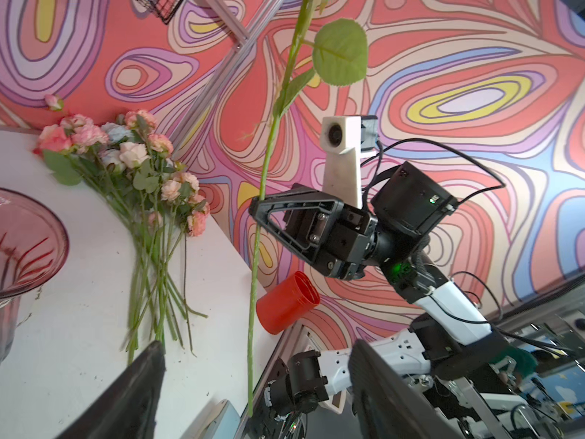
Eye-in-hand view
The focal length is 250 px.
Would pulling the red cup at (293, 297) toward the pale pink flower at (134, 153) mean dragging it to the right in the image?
no

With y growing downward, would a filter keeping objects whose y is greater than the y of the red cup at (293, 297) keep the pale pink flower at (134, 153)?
no

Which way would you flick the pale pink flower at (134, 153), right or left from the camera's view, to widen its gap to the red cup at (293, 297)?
left

